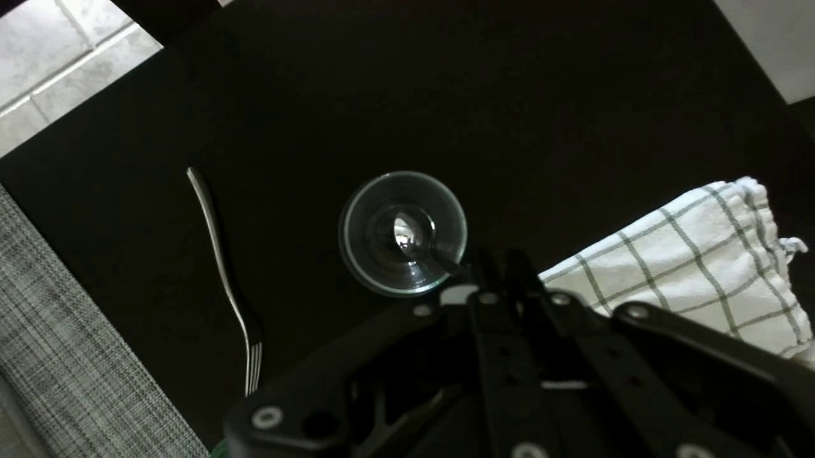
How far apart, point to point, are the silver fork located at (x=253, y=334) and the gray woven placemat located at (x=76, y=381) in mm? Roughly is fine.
137

